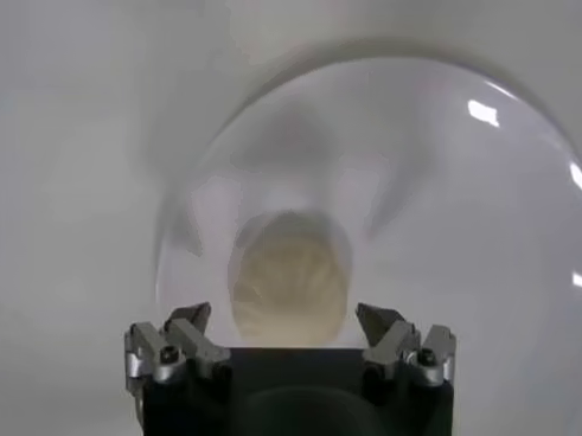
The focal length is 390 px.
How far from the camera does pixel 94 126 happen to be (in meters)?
0.26

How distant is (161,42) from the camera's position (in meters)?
0.26

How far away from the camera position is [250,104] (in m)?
0.27

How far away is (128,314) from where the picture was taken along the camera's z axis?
269 millimetres

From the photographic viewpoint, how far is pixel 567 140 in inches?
11.42

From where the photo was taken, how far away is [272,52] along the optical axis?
0.27m

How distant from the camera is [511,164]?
0.28m

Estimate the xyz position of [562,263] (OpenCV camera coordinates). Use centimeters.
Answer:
(19.2, 3.2, 28.6)

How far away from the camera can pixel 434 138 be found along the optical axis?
0.27m

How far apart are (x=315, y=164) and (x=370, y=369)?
0.15 meters

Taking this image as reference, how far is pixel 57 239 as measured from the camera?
26.2 centimetres

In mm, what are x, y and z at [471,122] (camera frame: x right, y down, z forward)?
(119, -63, 265)

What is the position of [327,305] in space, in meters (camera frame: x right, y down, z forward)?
(0.026, 0.062, 0.281)

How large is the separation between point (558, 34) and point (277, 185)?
0.23 metres

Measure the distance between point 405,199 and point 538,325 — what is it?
135mm

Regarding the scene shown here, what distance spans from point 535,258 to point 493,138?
0.09 m

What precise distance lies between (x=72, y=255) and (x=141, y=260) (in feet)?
0.16

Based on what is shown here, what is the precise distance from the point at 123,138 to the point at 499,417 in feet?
1.12
